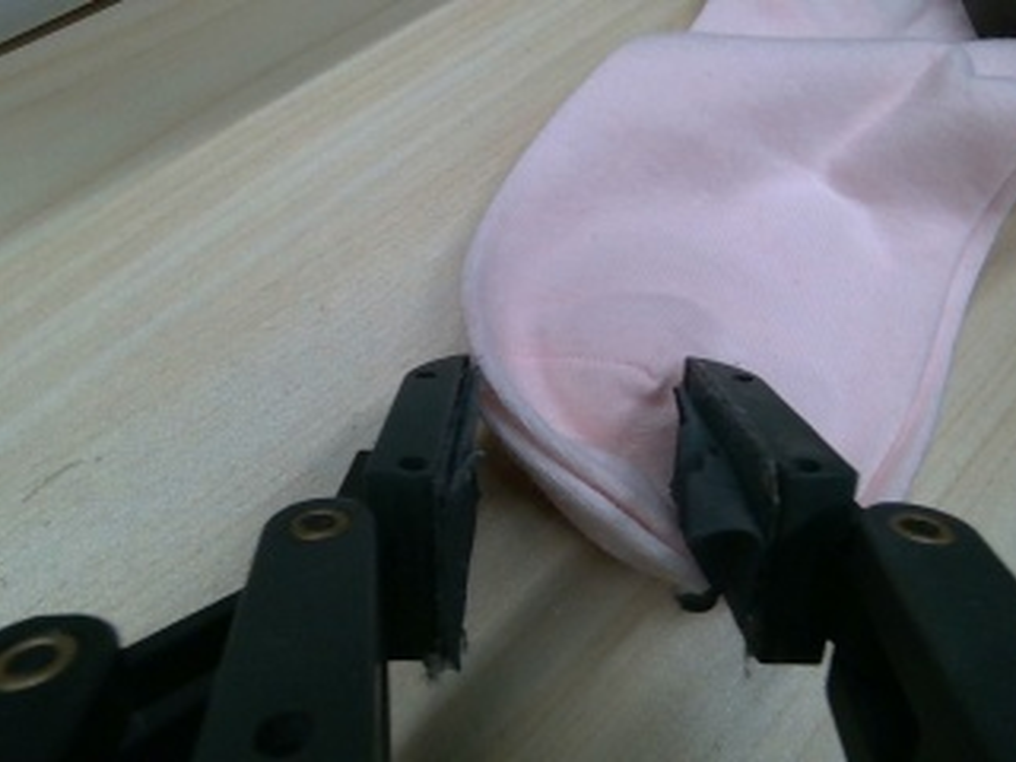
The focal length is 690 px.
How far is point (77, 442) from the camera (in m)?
0.109
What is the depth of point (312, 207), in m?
0.131
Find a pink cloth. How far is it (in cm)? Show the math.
Location: (757, 195)
Endpoints: (568, 102), (949, 361)
Size in the image = sqrt((949 - 568)^2 + (361 - 102)^2) = 461 px
Actual size ≈ 8.2 cm
Distance = focal length * actual size / size in the image = 690 * 8.2 / 461 = 12.3 cm
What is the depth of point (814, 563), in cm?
7.2
